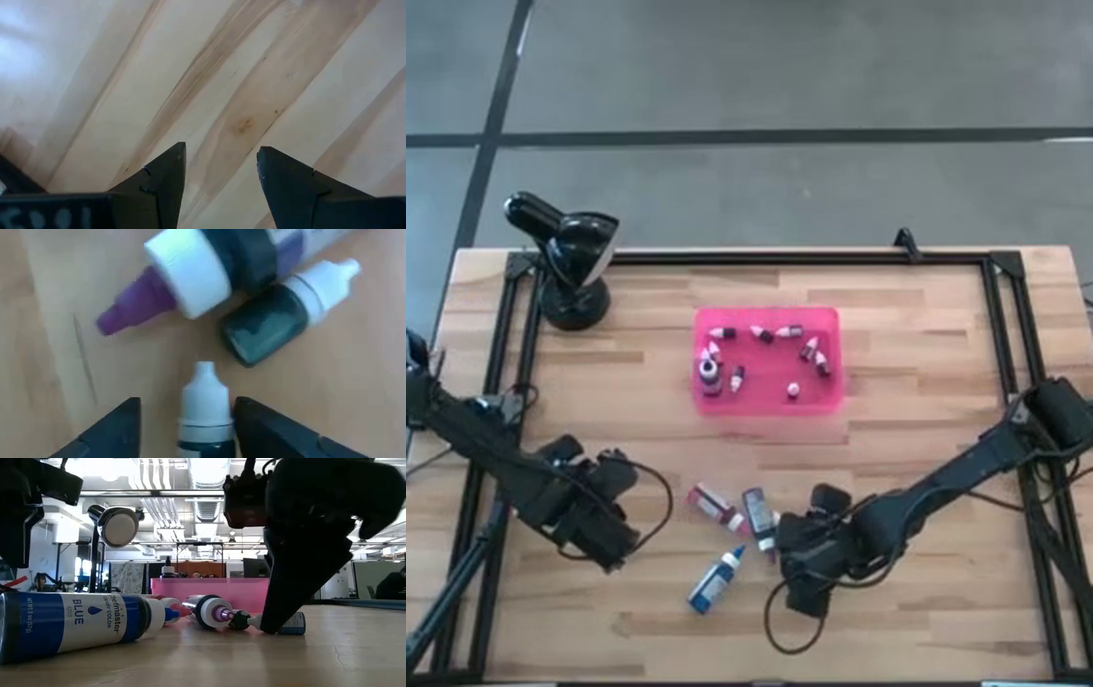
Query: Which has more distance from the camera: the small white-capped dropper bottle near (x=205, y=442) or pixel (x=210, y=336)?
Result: pixel (x=210, y=336)
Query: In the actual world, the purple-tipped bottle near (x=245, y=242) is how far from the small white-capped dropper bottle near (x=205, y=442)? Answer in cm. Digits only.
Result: 6
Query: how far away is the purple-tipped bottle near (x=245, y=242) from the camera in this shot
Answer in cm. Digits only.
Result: 9
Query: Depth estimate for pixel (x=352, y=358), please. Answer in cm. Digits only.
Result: 11
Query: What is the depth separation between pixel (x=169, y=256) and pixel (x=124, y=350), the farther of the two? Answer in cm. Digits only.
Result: 2
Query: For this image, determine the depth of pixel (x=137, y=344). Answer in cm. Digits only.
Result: 11
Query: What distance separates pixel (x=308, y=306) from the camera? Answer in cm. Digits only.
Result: 10
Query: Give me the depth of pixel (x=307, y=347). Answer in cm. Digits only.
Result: 11
